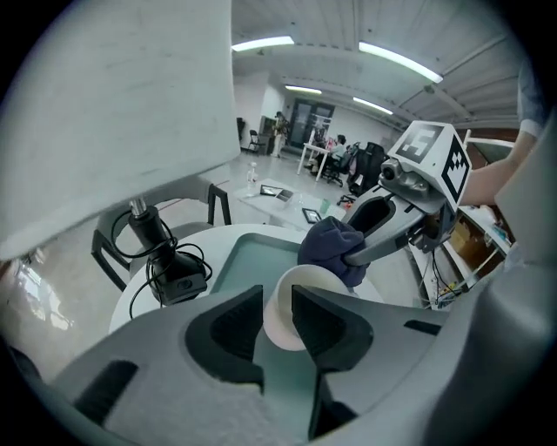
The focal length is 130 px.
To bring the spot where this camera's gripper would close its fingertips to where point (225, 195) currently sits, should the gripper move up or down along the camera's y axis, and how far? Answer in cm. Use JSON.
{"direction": "up", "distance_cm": 16.1}

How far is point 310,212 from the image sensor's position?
2.903ft

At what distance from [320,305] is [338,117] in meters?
5.70

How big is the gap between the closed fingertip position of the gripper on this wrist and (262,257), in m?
0.15

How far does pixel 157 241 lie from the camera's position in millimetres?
119

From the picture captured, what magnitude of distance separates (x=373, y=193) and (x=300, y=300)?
0.17 meters

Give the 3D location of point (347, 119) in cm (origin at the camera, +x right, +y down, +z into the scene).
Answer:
(246.1, -365.7, 364.9)

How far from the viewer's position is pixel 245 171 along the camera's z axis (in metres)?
2.60

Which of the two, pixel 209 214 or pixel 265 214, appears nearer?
pixel 209 214

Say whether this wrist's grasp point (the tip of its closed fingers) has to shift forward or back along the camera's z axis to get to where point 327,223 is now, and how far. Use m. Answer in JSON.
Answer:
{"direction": "forward", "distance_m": 0.021}

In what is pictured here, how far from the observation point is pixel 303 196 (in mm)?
1059

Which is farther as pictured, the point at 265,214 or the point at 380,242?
the point at 265,214

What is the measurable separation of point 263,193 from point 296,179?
2058mm

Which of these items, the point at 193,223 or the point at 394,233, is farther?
the point at 193,223

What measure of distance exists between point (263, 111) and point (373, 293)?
192.91 inches

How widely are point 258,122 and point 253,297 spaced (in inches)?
188.94

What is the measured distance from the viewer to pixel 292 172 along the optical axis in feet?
10.38

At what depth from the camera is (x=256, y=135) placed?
3.73 metres

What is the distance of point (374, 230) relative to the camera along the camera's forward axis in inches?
5.10

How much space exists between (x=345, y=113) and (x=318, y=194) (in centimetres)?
389.9

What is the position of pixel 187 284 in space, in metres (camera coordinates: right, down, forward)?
(-0.121, 0.083, 0.146)

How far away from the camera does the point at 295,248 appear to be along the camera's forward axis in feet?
0.91

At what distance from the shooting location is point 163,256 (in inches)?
5.15

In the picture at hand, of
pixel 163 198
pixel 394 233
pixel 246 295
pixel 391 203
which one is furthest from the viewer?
pixel 163 198

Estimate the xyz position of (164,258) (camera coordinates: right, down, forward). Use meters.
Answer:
(-0.145, 0.045, 0.133)

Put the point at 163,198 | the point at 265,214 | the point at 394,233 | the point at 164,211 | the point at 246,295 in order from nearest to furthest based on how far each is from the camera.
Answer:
the point at 246,295 < the point at 394,233 < the point at 163,198 < the point at 265,214 < the point at 164,211

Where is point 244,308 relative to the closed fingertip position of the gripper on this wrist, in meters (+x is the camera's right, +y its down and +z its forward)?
(-0.028, 0.000, -0.039)
